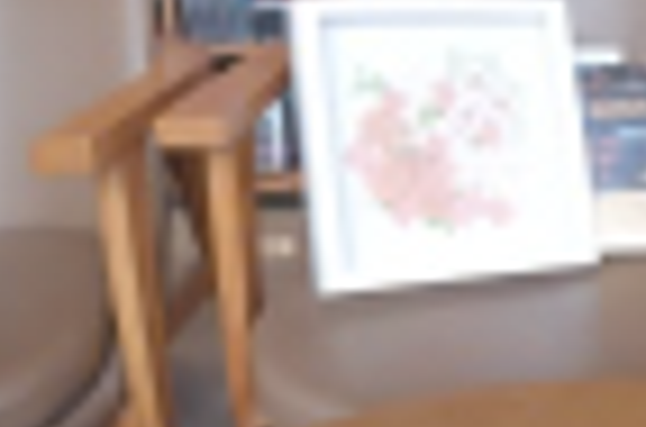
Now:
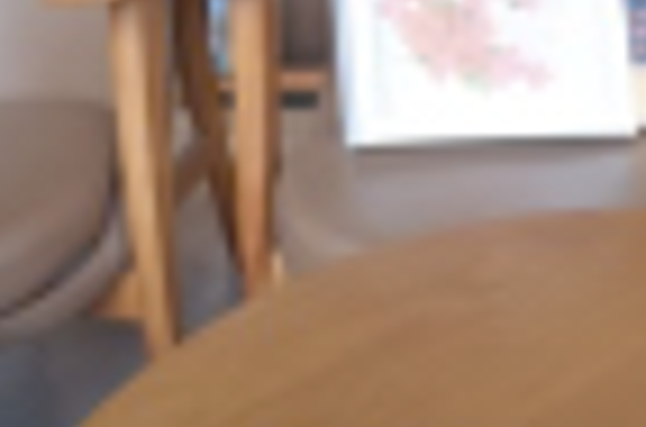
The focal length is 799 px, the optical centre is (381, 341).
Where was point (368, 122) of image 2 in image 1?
[335, 271]
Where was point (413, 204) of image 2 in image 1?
[372, 354]
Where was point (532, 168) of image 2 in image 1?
[489, 309]
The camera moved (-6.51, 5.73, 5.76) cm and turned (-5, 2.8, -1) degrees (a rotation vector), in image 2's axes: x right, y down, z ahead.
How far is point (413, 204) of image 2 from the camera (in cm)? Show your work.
Match in image 1: (372, 354)
Lens distortion: small
Corrected for the turn = (372, 354) rotated by (5, -2.8, 1) degrees = (333, 284)
Disparity in x = 333 − 413 = -80 px
Pixels from centre = 333 − 381 = -48 px
Depth = (focal length × move right − pixels from centre × move ahead) / disparity = (799 × (-6.51) − (-48) × 5.76) / (-80) = (-5201.49 − (-276.48)) / (-80) = -4925.01 / (-80) = 61.6 cm
